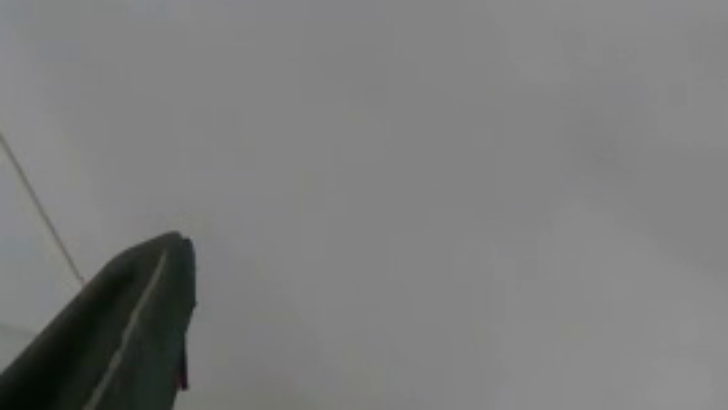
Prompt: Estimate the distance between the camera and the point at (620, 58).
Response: approx. 27.2 cm

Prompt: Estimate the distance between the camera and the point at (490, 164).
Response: approx. 32.5 cm

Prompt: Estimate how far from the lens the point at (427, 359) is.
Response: approx. 42.9 cm

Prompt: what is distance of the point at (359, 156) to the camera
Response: approx. 35.0 cm

